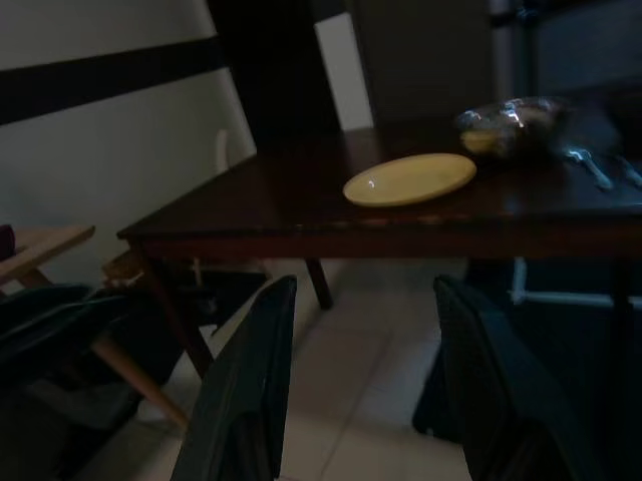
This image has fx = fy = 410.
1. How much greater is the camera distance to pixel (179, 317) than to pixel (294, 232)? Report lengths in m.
0.303 metres
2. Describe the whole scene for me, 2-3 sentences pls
A dimly lit room with a dark wooden table, holding a yellow oval plate and a shiny metal bowl with some utensils near it. Two dark gripper fingers reach in from the bottom of the frame, over a pale tiled floor. On the left there's a light wall with a dark horizontal stripe and some wooden furniture.
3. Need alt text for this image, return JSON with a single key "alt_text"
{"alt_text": "Dark gripper fingers in front of a wooden table with a yellow oval plate and a shiny metal bowl in a dim room"}
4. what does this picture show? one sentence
A wrist or gripper camera view of a dark wooden table with a yellow plate and a metal bowl on it, in a poorly lit room.
